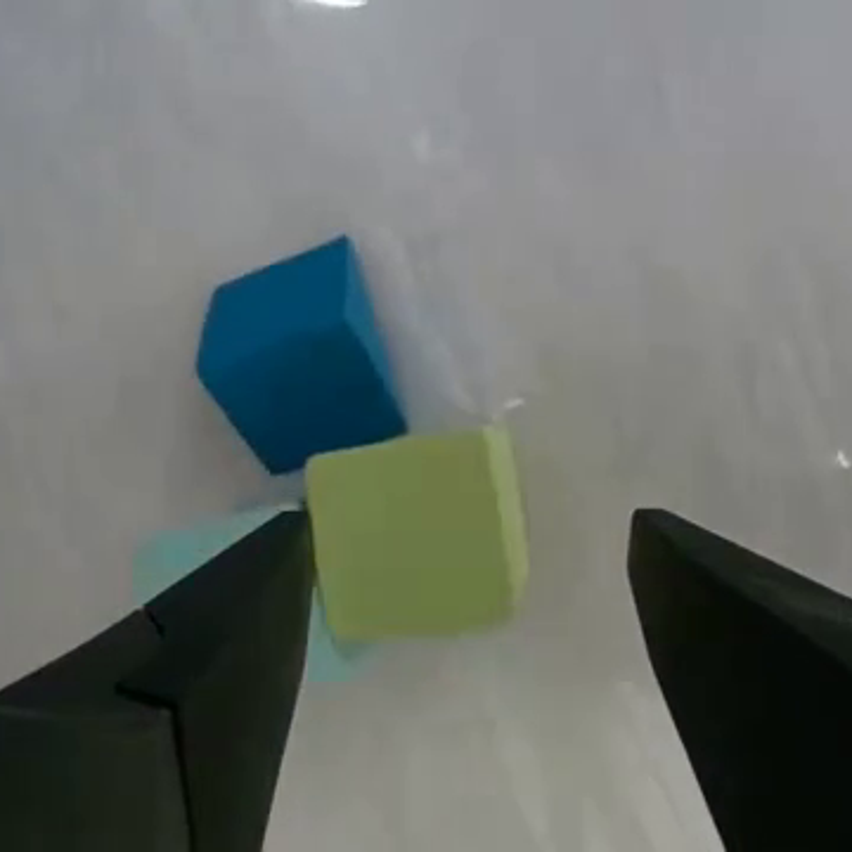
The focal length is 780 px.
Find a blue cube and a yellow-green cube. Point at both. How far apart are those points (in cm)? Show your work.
Blue cube: pixel (292, 353), depth ≈ 13.6 cm
Yellow-green cube: pixel (415, 533), depth ≈ 11.5 cm
Offset across the image ≈ 3.6 cm
Depth offset = 13.6 − 11.5 = 2.1 cm
Total distance = √(offset across the image² + depth offset²) = √(3.6² + 2.1²) = 4.2 cm
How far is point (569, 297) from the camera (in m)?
0.142
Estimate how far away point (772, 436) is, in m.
0.134
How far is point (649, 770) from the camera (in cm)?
13.9
